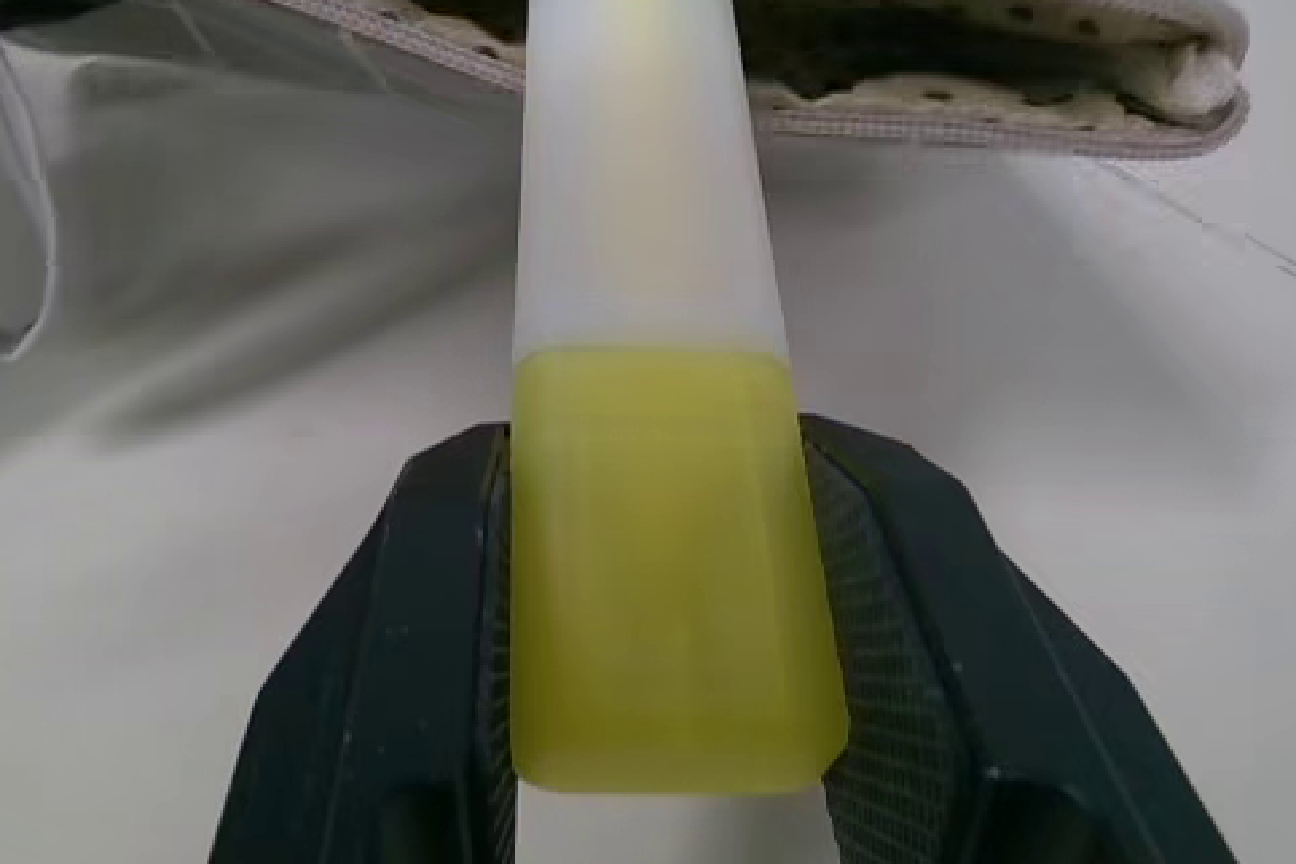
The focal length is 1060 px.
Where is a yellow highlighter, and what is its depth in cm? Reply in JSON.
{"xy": [674, 656], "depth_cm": 7.8}
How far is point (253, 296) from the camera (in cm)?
18.8
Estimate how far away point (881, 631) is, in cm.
7.0
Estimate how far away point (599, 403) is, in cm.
8.9
